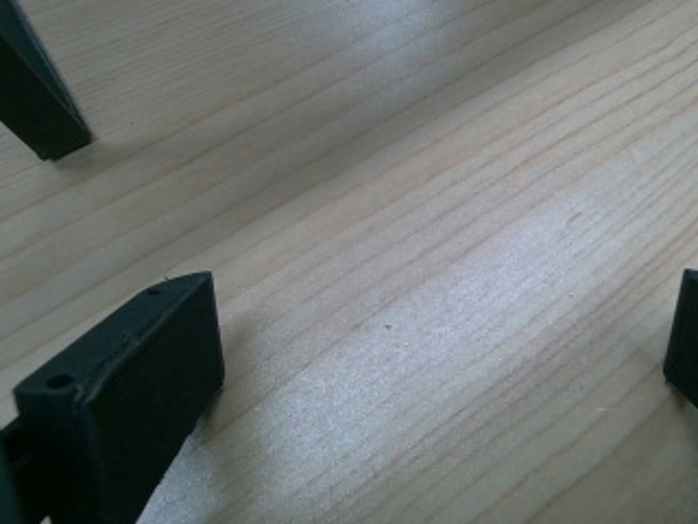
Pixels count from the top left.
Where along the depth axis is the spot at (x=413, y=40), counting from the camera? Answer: 189 mm
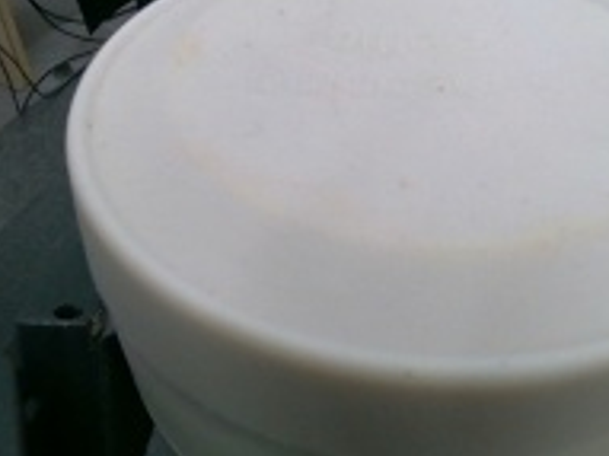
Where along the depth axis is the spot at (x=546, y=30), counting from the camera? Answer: 76 mm
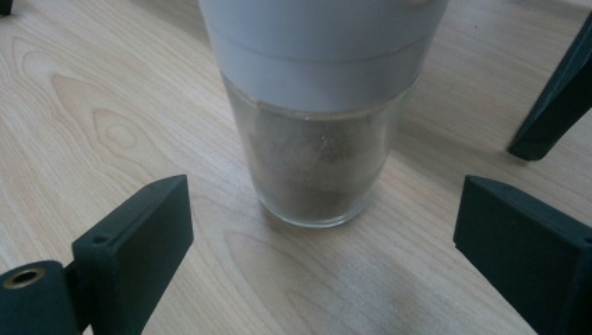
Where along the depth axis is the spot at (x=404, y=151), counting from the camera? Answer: 144 mm
